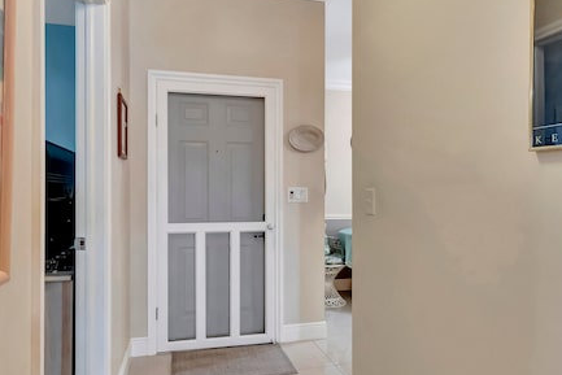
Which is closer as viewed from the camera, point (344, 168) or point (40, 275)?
point (40, 275)

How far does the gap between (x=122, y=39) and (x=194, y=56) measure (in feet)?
1.92

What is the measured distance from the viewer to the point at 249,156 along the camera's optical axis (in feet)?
9.75

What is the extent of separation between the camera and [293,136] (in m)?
2.99

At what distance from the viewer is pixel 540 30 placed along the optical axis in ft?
3.48

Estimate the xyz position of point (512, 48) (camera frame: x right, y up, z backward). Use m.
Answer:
(0.70, 0.42, -1.17)

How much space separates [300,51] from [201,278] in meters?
1.98

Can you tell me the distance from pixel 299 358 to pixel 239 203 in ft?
4.09

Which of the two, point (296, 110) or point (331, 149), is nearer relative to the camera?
point (296, 110)

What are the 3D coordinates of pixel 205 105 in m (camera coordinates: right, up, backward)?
(-0.59, 0.63, -2.89)

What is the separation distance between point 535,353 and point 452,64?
988 millimetres

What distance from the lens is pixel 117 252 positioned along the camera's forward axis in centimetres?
208

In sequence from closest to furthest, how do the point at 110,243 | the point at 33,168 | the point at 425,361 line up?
1. the point at 33,168
2. the point at 425,361
3. the point at 110,243

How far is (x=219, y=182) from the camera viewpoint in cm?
291

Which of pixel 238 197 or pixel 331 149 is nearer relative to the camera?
pixel 238 197

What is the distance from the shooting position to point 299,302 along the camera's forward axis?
118 inches

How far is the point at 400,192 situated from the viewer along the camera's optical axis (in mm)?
1664

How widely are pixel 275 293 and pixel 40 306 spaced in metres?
2.13

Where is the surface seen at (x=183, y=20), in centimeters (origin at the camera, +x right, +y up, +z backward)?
(-74, 127, -284)

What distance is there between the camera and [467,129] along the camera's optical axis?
1.32m

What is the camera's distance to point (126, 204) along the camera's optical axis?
2495 millimetres

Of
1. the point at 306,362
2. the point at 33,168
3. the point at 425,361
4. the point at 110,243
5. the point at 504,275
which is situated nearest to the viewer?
the point at 33,168

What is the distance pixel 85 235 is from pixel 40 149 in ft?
2.69
